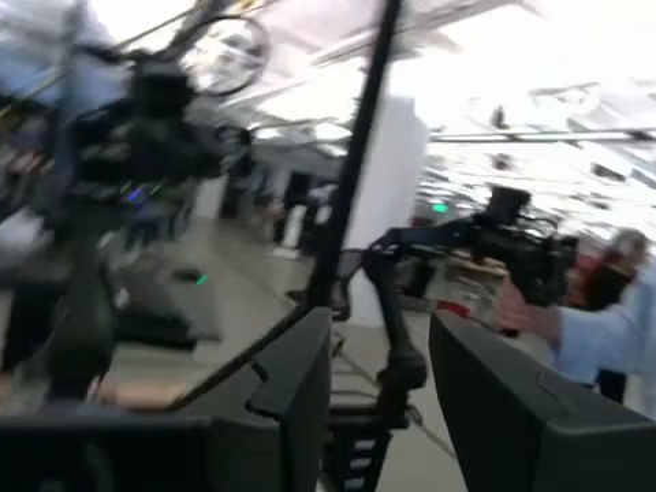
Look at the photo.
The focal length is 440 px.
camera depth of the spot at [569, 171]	405.1 cm
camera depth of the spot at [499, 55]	354.2 cm
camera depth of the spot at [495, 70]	369.6 cm
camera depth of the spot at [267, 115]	421.9 cm
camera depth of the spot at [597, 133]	378.9 cm
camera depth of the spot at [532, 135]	397.8 cm
